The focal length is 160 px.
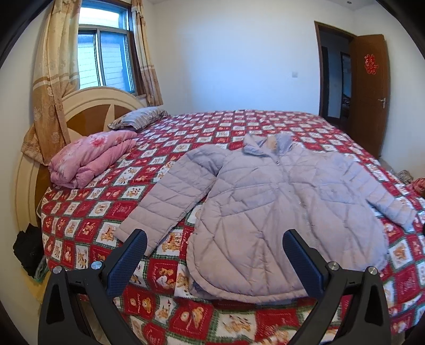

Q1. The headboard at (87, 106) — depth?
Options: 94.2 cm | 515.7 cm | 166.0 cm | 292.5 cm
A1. 94.2 cm

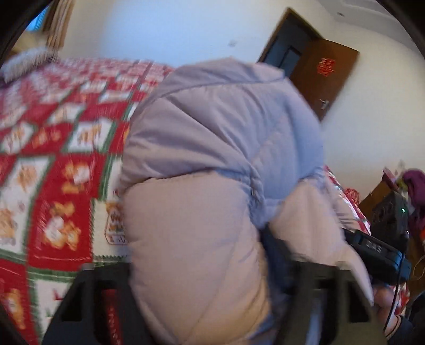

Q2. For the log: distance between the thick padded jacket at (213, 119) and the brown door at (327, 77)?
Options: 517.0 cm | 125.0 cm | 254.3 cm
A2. 254.3 cm

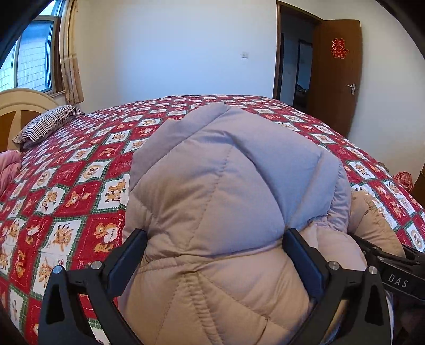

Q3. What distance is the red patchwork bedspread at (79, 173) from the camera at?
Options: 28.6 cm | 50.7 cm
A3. 28.6 cm

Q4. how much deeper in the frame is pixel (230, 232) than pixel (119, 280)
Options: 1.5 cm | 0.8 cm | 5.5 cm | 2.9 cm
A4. 2.9 cm

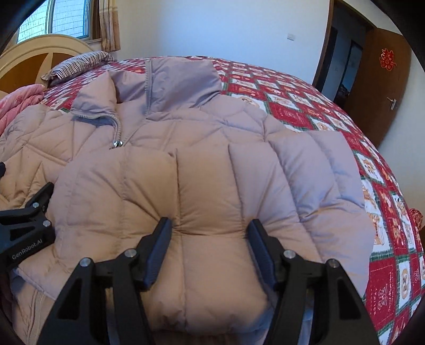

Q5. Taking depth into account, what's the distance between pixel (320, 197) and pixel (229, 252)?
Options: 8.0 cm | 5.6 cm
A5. 8.0 cm

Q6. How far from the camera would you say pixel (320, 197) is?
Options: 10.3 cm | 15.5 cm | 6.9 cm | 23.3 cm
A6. 10.3 cm

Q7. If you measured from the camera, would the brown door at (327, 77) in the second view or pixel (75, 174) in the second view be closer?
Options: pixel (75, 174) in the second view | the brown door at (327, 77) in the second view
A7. pixel (75, 174) in the second view

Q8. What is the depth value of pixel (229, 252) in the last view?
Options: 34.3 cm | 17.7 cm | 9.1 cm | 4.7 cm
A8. 9.1 cm

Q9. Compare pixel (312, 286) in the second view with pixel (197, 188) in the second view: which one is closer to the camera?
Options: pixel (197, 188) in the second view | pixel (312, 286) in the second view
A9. pixel (312, 286) in the second view

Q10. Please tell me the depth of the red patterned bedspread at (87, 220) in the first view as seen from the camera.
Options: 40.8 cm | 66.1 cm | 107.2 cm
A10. 40.8 cm

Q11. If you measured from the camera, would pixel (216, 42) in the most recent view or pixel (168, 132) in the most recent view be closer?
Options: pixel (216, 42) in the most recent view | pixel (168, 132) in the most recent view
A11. pixel (168, 132) in the most recent view

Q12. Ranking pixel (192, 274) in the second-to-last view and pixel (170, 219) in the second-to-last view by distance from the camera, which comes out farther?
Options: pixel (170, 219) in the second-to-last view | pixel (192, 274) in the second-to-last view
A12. pixel (170, 219) in the second-to-last view

